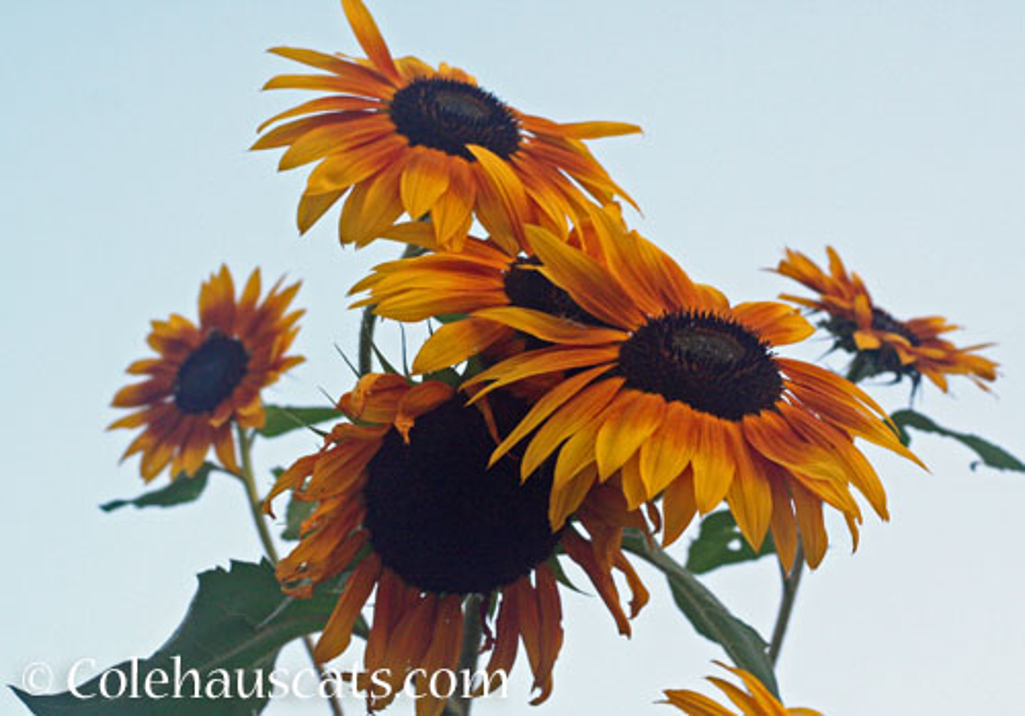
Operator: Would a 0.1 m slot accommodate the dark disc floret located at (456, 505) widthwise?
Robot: yes
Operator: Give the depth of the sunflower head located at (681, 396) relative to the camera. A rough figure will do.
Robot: approx. 61 cm
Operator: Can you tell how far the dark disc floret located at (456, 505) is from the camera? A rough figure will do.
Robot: approx. 62 cm
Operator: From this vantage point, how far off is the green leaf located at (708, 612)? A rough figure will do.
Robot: approx. 71 cm
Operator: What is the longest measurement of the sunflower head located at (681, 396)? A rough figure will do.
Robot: approx. 15 cm
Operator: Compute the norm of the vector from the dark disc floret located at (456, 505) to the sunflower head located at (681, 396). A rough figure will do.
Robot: approx. 9 cm
